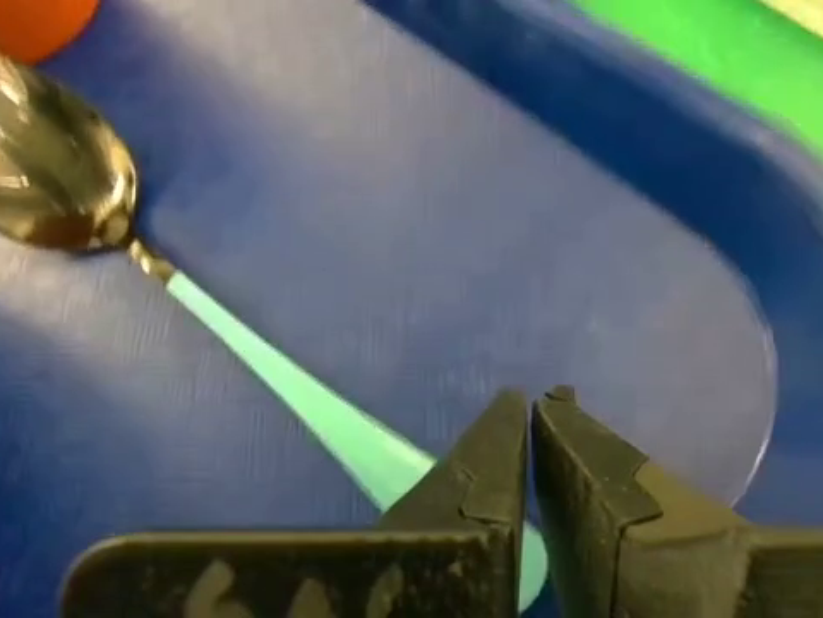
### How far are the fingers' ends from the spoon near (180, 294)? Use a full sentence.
The spoon near (180, 294) sits 0.098 m from the gripper's fingertips.

